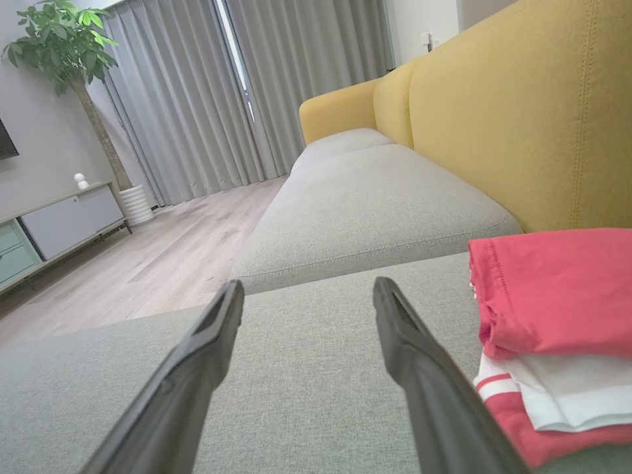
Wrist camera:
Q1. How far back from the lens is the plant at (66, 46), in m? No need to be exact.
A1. About 2.6 m from the camera.

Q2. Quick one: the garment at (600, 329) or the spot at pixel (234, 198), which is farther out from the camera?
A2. It's the spot at pixel (234, 198).

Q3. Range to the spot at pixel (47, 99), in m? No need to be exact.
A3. Roughly 2.7 m.

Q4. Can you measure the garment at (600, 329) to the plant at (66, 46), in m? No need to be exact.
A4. About 3.6 m, straight-line.

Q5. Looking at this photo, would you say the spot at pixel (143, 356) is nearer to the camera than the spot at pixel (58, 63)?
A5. yep

